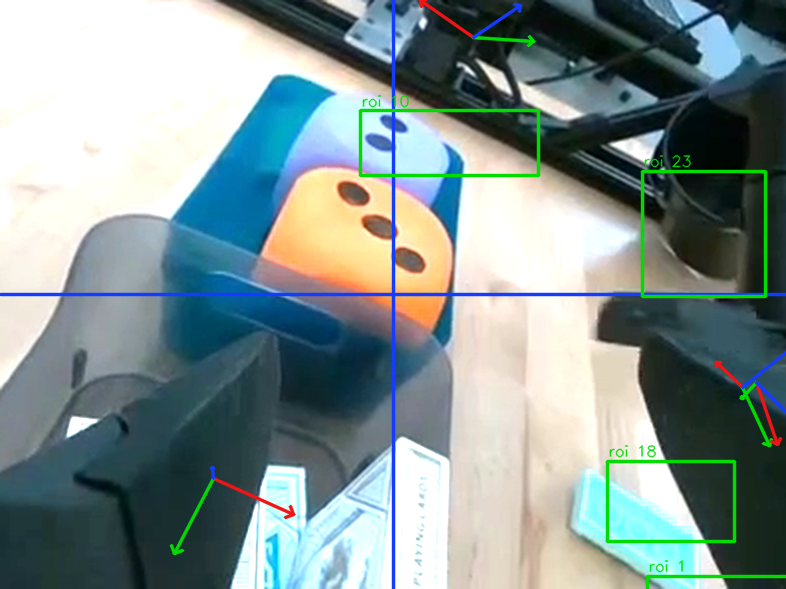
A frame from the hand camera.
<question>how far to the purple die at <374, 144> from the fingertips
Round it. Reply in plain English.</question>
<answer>The distance from the fingertips to the purple die at <374, 144> is 24 cm.</answer>
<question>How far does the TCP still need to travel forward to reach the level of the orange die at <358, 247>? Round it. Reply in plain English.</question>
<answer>The forward distance from the fingertips along the approach axis to the orange die at <358, 247> is 16 cm.</answer>
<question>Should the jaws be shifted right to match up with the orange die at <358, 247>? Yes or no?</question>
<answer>No</answer>
